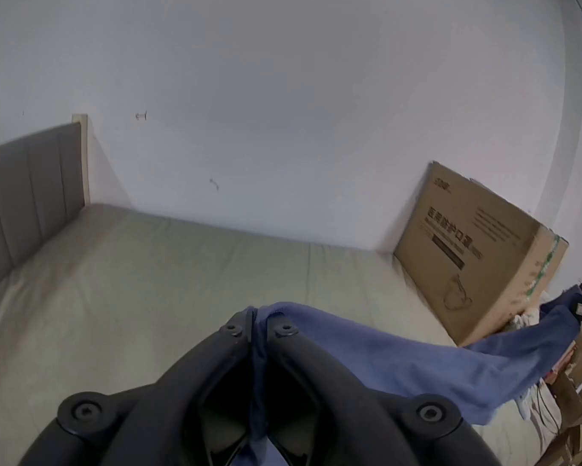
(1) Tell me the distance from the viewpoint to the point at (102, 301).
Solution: approximately 47.8 centimeters
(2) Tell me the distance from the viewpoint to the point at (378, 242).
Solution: approximately 117.8 centimeters
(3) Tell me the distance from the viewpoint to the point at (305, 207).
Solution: approximately 101.7 centimeters
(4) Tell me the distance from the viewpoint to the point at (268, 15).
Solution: approximately 61.0 centimeters
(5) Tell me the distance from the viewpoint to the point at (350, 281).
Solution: approximately 89.0 centimeters
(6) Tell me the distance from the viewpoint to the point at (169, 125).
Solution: approximately 76.1 centimeters
